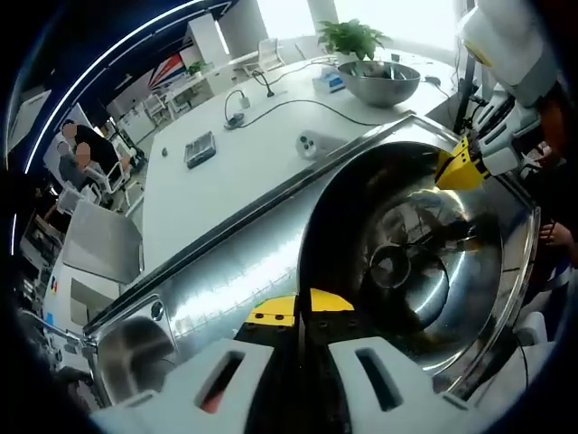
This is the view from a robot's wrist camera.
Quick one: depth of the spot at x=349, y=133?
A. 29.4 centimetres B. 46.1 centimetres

B

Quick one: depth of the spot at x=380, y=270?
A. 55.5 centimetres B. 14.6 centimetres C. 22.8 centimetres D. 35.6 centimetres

B

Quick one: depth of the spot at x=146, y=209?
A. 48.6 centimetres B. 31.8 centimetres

A

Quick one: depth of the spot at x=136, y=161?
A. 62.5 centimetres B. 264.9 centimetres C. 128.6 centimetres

B

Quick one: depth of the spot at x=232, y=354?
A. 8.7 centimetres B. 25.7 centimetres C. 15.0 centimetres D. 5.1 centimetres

D

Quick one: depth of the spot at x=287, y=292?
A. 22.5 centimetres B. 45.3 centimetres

A

